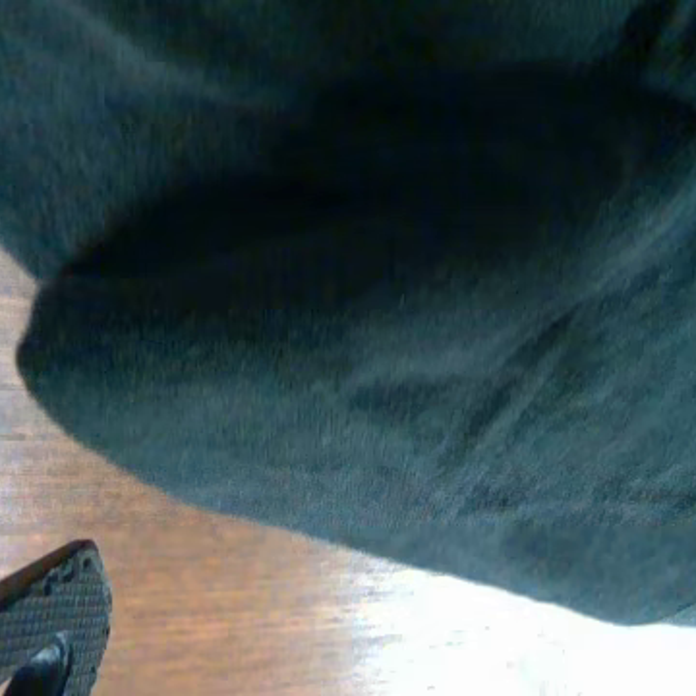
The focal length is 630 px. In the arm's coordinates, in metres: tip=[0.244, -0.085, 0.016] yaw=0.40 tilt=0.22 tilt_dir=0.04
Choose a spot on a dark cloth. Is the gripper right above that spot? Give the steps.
Dark cloth: at (526, 273)
Where the gripper would land: (386, 476)
Error right in the picture ≈ 0.021 m
Error up in the picture ≈ 0.040 m
Picture right, in the arm's axes = (cos(yaw), sin(yaw)) = (cos(0.40), sin(0.40)) = (0.921, 0.389)
Picture up, in the arm's axes = (-sin(yaw), cos(yaw)) = (-0.389, 0.921)
Move = error right × picture right + error up × picture up = 0.021 × (0.921, 0.389) + 0.040 × (-0.389, 0.921) = (0.004, 0.045) m
New position = tip + move = (0.244, -0.085) + (0.004, 0.045) = (0.248, -0.040) m
Distance to move = √(0.004² + 0.045²) = 0.045 m
Lined up (within 0.02 m)? 0.045 ≥ 0.02, so no
